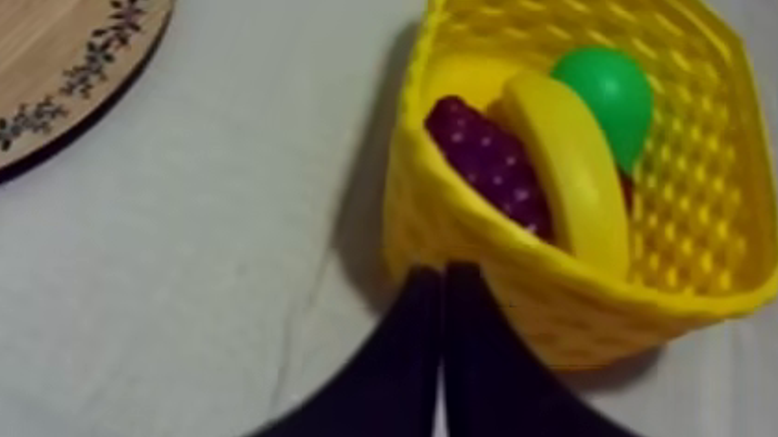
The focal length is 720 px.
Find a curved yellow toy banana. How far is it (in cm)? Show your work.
Pixel: (571, 173)
Edge pixels: (544, 190), (612, 161)
Apparent size = sqrt((612 - 544)**2 + (190 - 161)**2) = 74 px
Physical size ~ 3.5 cm
Distance from the camera = focal length * physical size / apparent size = 720 * 3.5 / 74 = 34.1 cm
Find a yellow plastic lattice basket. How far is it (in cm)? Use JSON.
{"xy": [671, 304], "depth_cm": 24.4}
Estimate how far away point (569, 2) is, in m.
0.419
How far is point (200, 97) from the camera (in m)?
0.342
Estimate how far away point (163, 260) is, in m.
0.283
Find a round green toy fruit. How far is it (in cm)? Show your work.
Pixel: (604, 95)
Edge pixels: (580, 48), (646, 139)
Apparent size = sqrt((646 - 580)**2 + (139 - 48)**2) = 112 px
Physical size ~ 6.4 cm
Distance from the camera = focal length * physical size / apparent size = 720 * 6.4 / 112 = 41.1 cm
